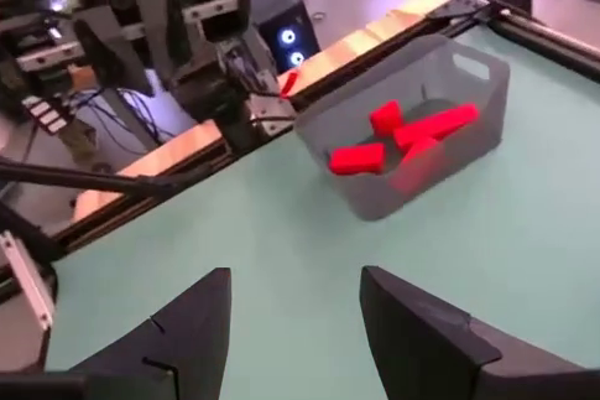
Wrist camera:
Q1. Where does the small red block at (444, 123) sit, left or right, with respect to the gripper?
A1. right

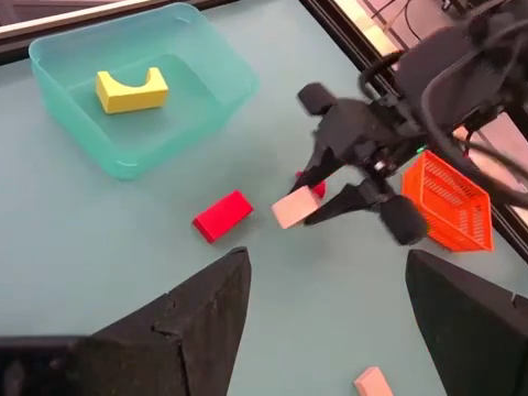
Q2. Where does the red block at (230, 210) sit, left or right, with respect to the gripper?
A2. left

